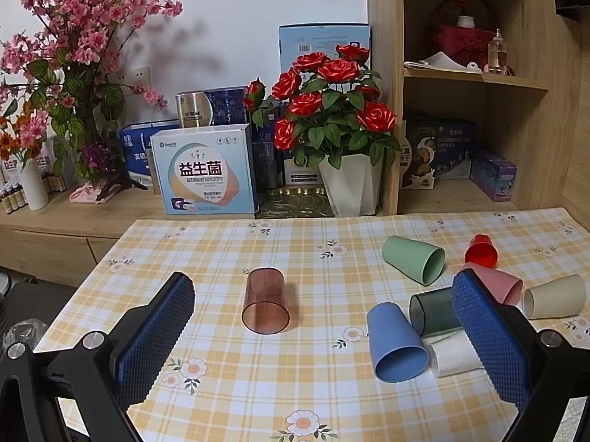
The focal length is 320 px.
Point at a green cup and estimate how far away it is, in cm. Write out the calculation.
Pixel: (420, 261)
Endpoints: (406, 275), (418, 241)
Size in pixels = √((418 − 406)² + (275 − 241)²) = 36 px
Physical size ≈ 6.3 cm
Depth = focal length × physical size / size in pixels = 320 × 6.3 / 36 = 56.0 cm
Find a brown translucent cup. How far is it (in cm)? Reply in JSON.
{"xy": [266, 306], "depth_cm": 41.9}
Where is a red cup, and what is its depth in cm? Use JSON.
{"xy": [480, 251], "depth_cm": 56.4}
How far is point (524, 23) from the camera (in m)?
0.689
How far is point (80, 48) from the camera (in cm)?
65.8
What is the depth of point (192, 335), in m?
0.427
